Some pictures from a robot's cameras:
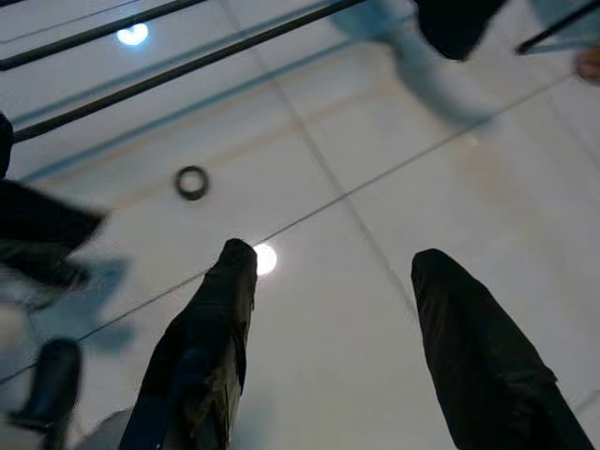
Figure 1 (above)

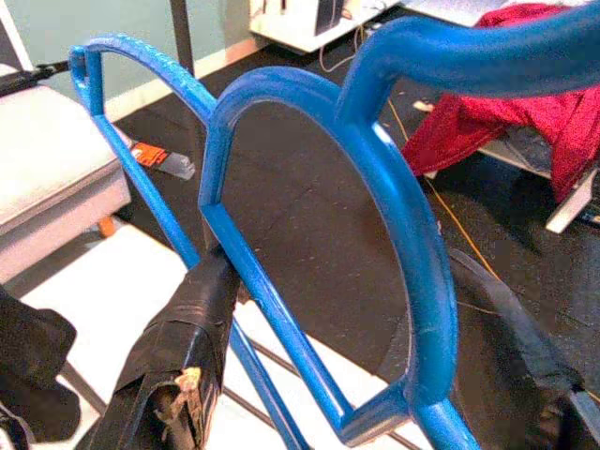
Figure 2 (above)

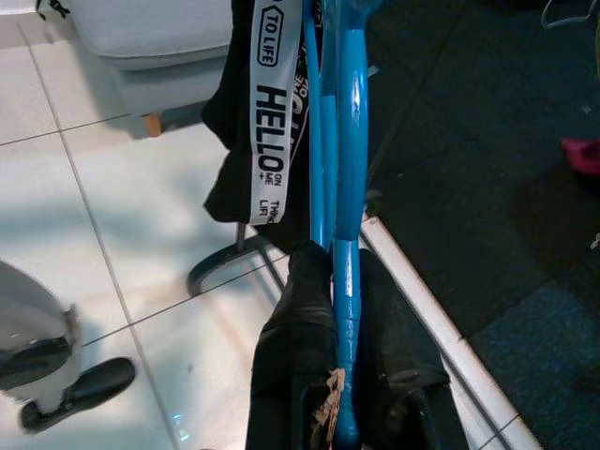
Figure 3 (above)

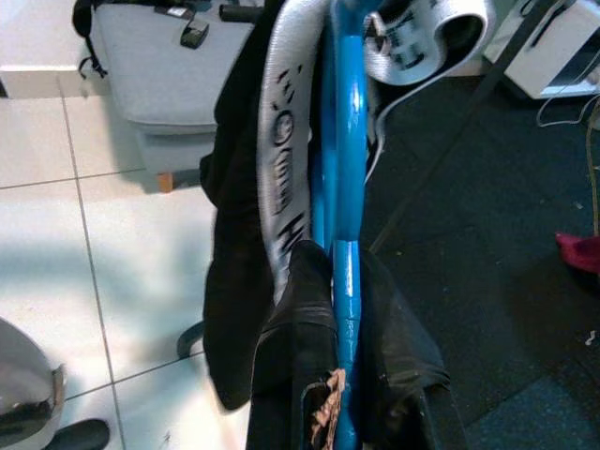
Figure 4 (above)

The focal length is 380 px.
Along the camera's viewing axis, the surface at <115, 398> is 710 millimeters out.
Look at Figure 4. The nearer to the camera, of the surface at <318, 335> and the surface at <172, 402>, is the surface at <318, 335>.
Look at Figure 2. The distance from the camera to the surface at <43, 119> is 838 millimeters.
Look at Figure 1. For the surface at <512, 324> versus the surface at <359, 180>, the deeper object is the surface at <359, 180>.
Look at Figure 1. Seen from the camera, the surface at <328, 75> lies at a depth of 799 millimeters.
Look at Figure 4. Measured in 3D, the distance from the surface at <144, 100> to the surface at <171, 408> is 590 millimeters.
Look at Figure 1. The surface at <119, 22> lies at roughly 717 millimeters from the camera.
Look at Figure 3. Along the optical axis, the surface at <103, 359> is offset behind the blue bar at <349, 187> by 625 millimeters.
